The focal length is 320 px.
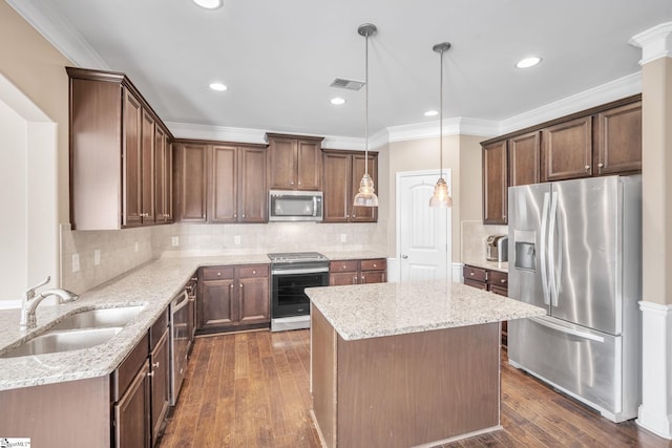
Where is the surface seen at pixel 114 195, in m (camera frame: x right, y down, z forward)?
(-1.50, -0.19, 2.16)

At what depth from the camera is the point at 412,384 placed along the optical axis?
1.94 metres

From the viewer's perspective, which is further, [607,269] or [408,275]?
[408,275]

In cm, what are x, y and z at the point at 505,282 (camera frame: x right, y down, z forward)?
(179, 62, 336)

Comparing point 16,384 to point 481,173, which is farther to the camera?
point 481,173

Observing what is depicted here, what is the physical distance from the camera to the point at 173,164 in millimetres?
4023

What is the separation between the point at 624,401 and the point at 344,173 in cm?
371

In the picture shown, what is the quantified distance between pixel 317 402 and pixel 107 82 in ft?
8.60

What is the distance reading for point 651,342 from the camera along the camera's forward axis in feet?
7.14

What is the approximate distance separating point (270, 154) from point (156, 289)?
7.97 feet

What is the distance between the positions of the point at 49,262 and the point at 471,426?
288 cm

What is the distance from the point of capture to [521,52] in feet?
7.91

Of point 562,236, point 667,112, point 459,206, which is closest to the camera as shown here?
point 667,112

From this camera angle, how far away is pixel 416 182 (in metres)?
4.28

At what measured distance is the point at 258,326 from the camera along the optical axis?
4145 millimetres

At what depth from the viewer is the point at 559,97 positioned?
10.8ft

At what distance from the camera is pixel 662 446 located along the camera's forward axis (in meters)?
2.03

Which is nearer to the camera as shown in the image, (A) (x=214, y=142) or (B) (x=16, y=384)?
(B) (x=16, y=384)

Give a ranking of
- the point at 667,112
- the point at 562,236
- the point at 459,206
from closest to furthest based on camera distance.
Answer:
the point at 667,112, the point at 562,236, the point at 459,206

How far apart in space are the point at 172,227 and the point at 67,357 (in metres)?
3.21

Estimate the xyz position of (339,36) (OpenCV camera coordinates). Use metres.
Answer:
(0.03, -1.28, 2.18)

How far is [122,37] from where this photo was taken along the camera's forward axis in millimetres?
2188

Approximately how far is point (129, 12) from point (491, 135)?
402cm
